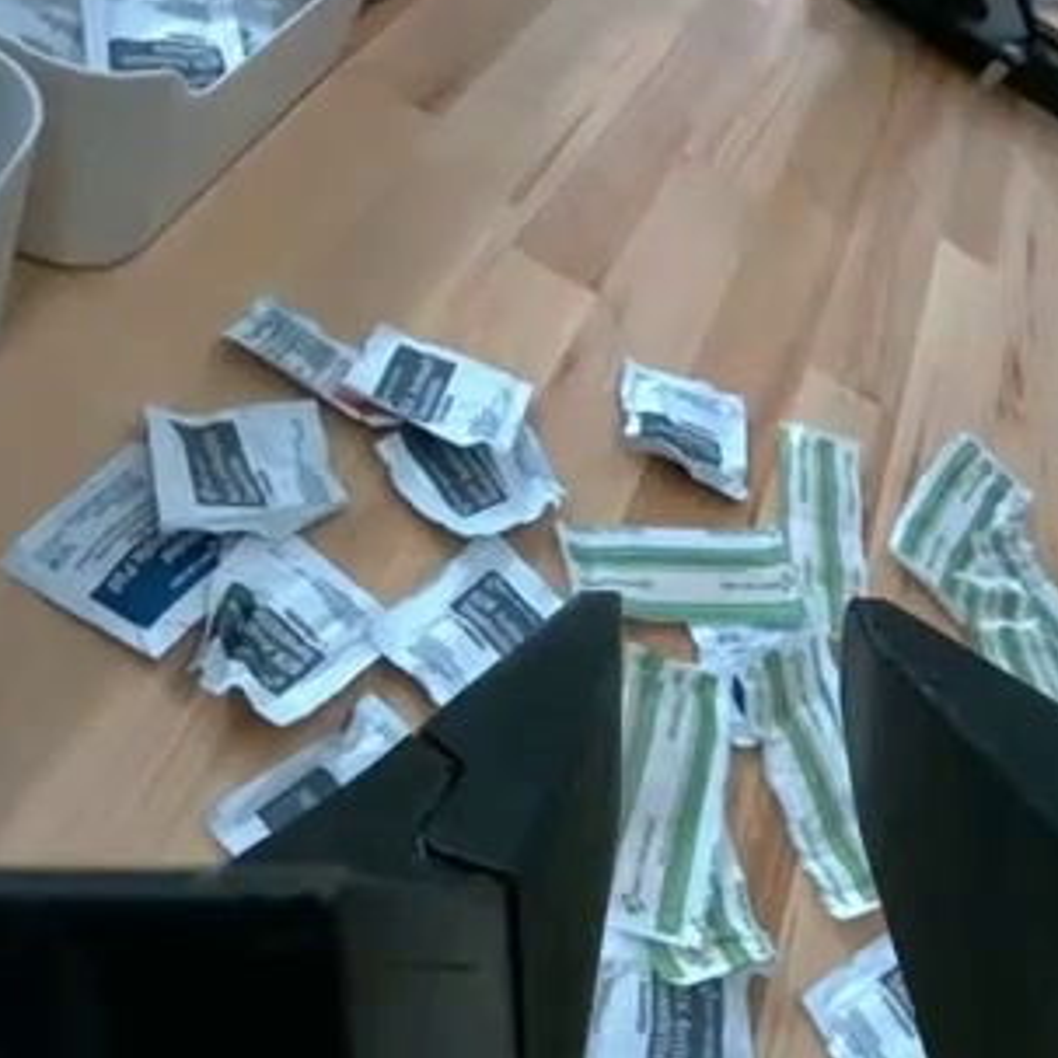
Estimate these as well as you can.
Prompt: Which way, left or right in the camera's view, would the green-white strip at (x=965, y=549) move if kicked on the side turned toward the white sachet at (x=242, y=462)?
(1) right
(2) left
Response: (1)

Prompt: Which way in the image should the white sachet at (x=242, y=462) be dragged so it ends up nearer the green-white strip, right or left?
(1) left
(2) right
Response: (2)

